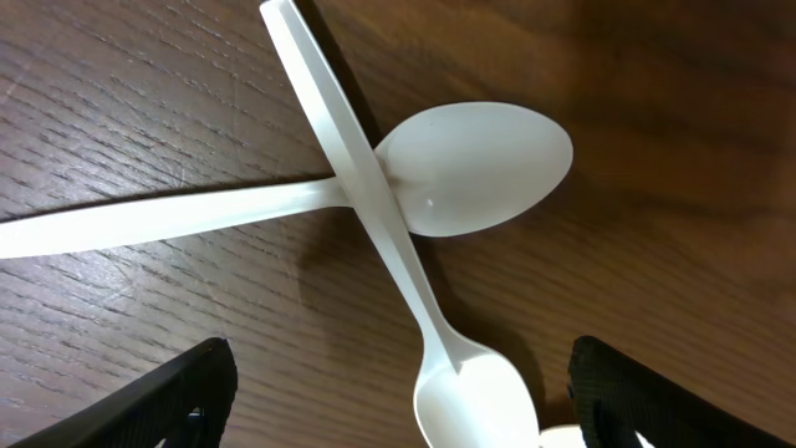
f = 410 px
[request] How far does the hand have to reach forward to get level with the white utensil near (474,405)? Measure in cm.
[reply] 2.8 cm
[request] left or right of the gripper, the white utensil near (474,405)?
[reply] right
